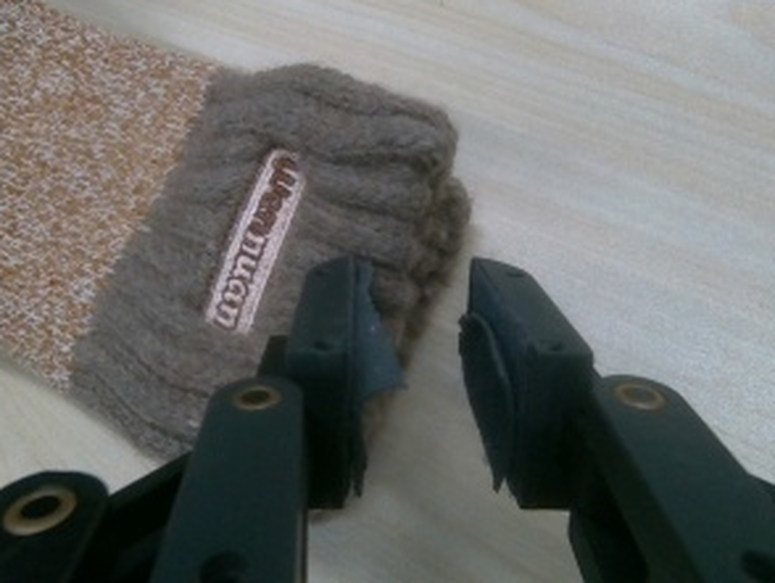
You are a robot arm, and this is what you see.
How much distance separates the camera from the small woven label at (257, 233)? 11.4 cm
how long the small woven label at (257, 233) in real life 3.7 cm
